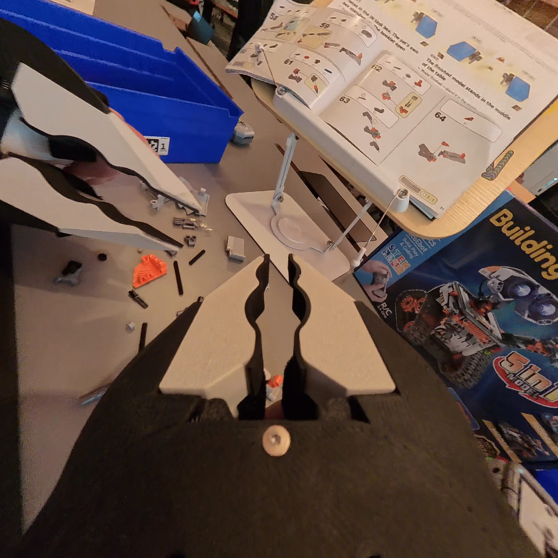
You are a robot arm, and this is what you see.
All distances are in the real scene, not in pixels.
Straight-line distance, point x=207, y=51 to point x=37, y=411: 136.8 cm.
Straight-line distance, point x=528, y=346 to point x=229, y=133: 51.8 cm.
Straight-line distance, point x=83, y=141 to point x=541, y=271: 41.3 cm.
